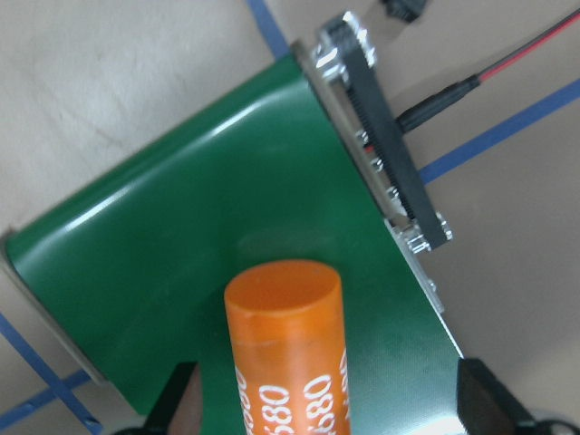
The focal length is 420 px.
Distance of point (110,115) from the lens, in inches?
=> 9.3in.
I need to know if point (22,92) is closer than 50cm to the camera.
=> Yes.
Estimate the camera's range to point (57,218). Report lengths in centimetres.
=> 18.0cm.
